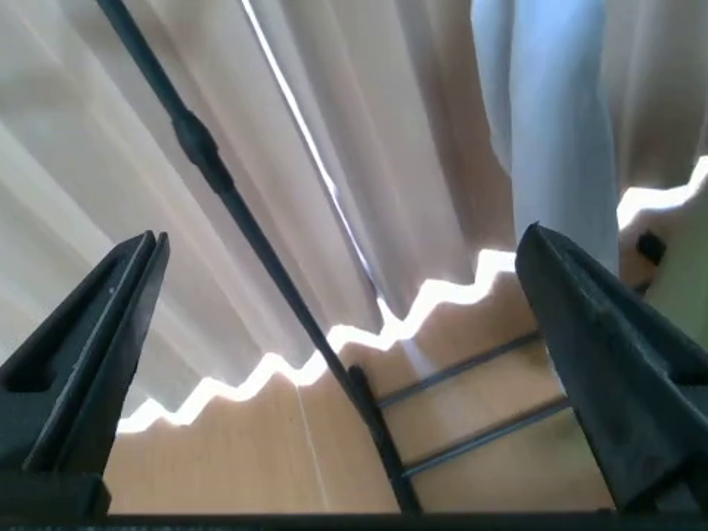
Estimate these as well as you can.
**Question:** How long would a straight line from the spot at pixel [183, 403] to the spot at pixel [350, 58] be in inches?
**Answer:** They're about 41.0 inches apart.

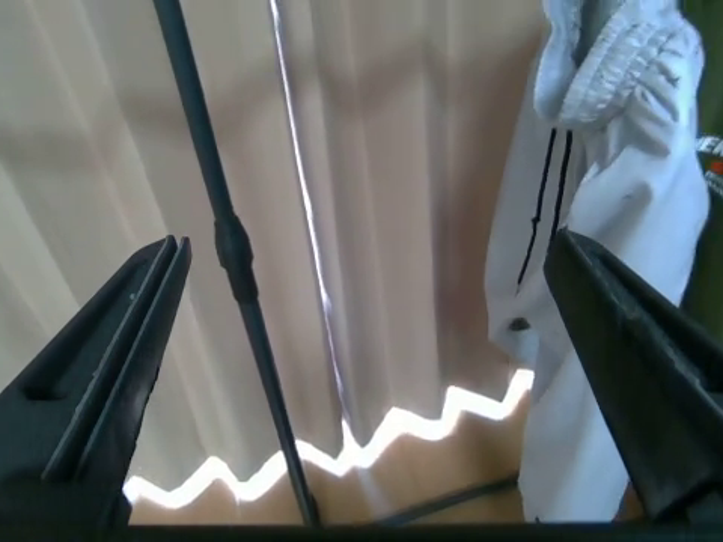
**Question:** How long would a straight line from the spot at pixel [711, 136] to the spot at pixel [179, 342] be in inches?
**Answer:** They're about 33.5 inches apart.

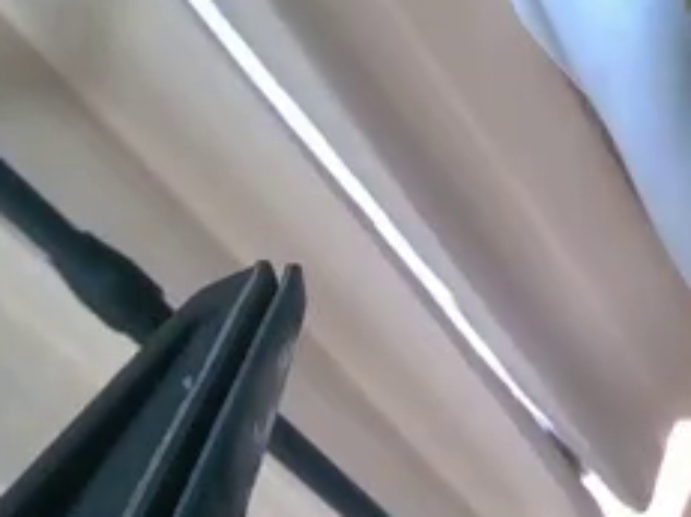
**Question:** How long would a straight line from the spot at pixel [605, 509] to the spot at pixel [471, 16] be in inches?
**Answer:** They're about 26.1 inches apart.

